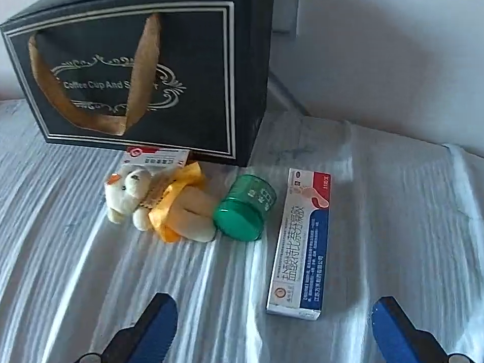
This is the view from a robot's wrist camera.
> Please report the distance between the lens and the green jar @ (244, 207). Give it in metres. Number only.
0.24
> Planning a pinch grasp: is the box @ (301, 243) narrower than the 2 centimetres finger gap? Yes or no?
no
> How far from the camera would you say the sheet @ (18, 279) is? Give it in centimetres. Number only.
22
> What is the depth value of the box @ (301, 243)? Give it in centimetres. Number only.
25
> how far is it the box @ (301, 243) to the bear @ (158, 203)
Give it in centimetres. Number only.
12
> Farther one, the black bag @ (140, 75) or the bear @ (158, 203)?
bear
